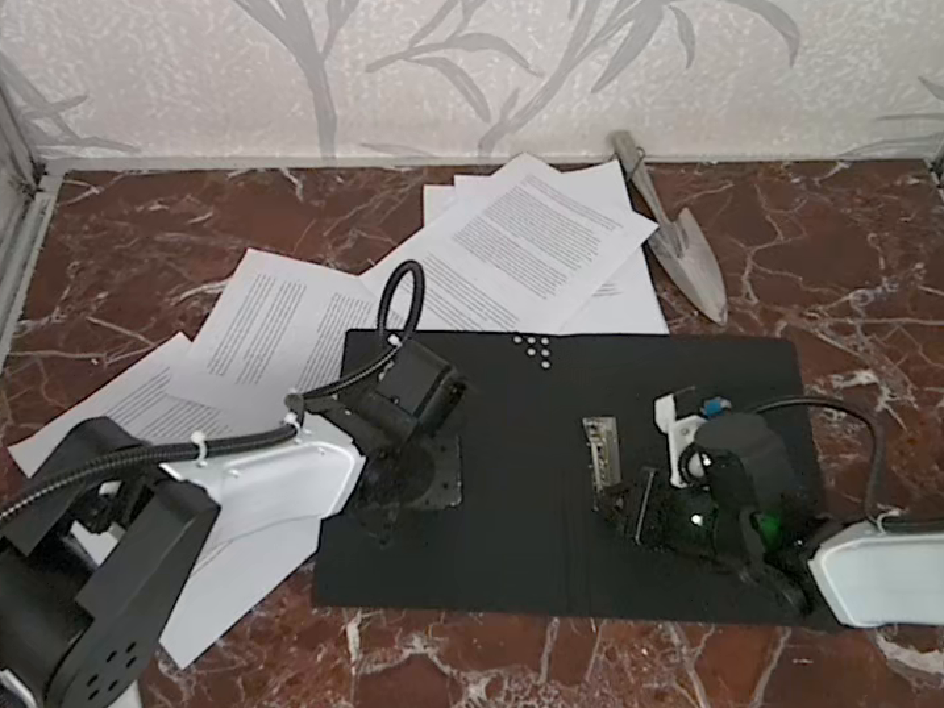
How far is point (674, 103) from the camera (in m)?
1.225
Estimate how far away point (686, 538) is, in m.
0.822
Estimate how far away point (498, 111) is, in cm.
122.6
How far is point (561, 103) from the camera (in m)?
1.216
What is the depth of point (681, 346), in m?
1.075
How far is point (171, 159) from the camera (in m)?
1.271
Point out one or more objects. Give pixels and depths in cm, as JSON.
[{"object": "metal garden trowel", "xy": [677, 236], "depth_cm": 116.1}]
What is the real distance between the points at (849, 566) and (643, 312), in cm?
47.0
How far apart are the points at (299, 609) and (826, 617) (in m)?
0.453
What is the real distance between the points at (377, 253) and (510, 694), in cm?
51.0
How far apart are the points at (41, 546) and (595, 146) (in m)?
0.919
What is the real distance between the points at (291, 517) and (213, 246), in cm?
58.9
